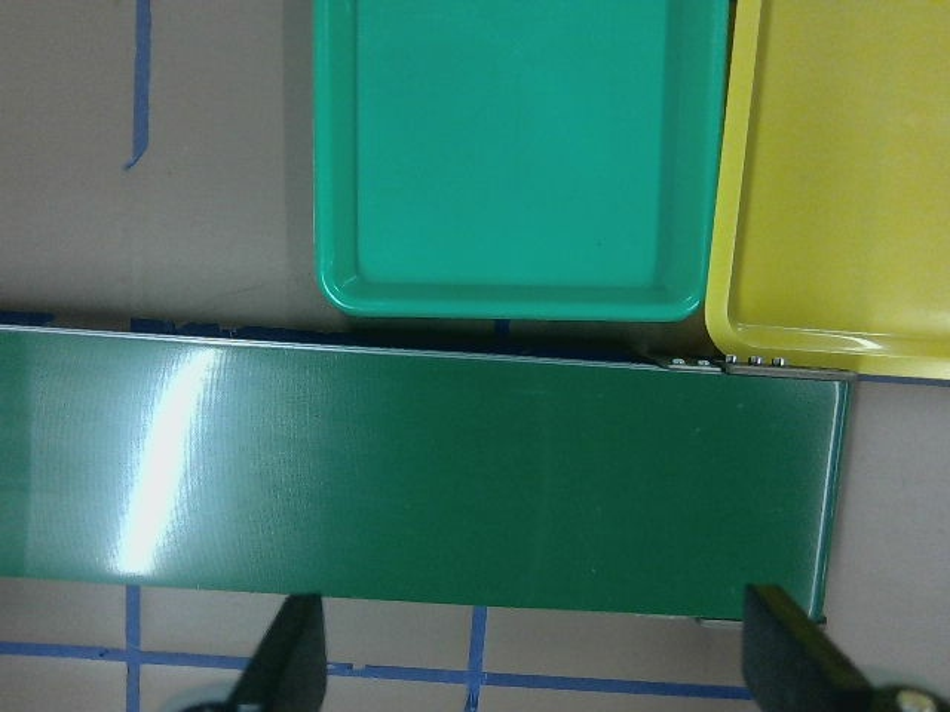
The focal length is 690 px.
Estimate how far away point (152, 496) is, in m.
0.413
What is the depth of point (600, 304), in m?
0.444
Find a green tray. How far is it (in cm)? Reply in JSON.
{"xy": [520, 152], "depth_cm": 45.1}
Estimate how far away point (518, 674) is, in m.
0.498
